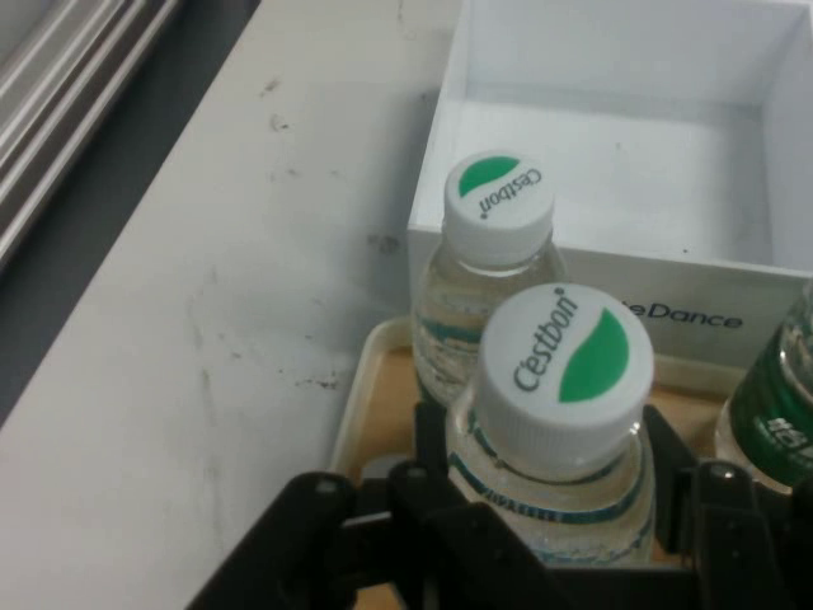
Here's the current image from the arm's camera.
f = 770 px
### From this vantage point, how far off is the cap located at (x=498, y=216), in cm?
The cap located at (x=498, y=216) sits about 21 cm away.

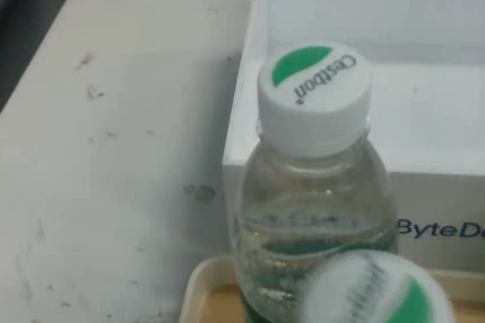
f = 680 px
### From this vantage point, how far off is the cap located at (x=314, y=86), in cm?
The cap located at (x=314, y=86) sits about 19 cm away.

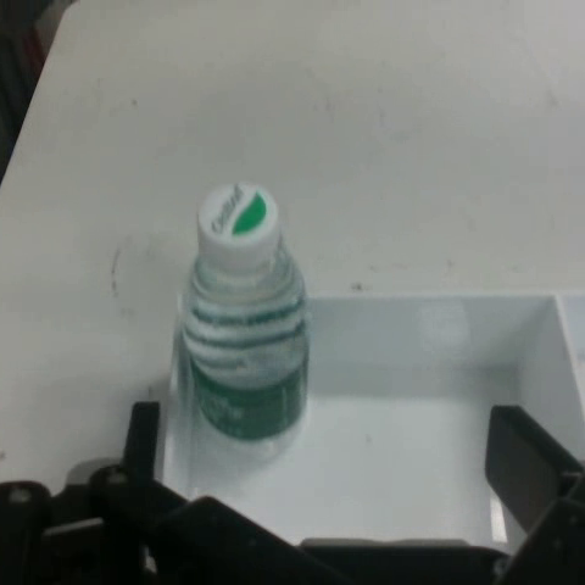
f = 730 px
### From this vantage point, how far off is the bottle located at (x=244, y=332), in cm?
The bottle located at (x=244, y=332) sits about 32 cm away.

